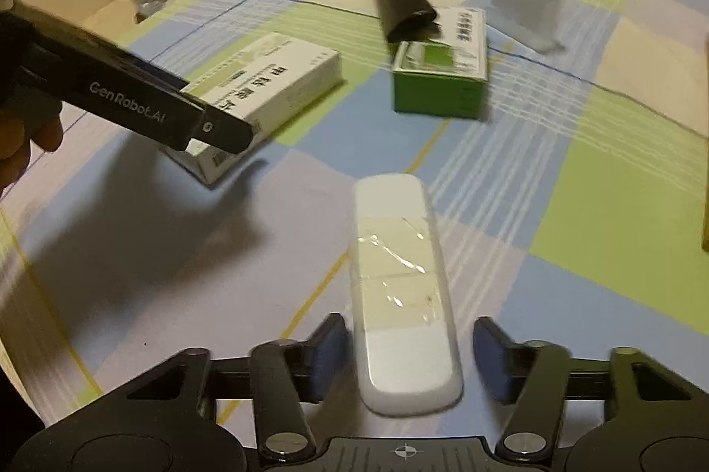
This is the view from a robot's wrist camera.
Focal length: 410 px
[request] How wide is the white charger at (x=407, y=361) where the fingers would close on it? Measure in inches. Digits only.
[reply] 1.5
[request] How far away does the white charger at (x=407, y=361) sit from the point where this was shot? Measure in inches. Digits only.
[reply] 5.7
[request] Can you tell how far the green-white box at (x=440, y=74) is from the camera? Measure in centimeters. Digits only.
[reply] 22.5
